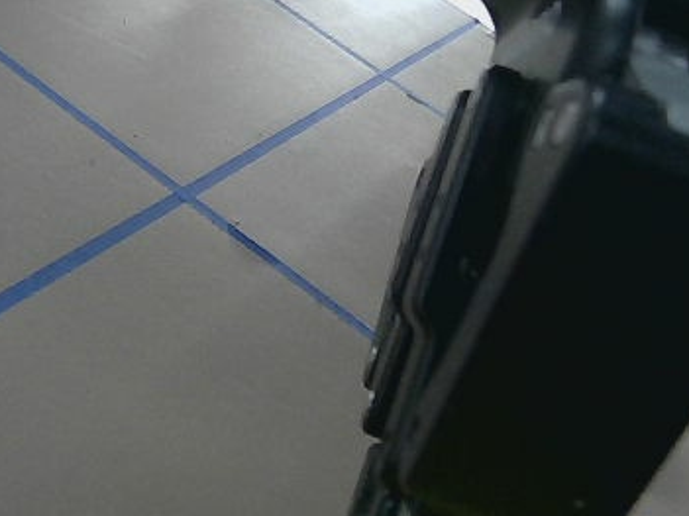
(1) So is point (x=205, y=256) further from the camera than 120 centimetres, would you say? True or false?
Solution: false
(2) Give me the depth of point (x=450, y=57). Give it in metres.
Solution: 1.021 metres
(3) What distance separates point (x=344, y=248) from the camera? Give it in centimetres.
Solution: 64.7 centimetres
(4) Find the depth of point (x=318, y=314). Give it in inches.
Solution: 22.8 inches
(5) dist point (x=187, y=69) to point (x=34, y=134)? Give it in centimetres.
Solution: 17.9 centimetres
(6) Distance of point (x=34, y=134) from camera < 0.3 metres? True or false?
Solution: false
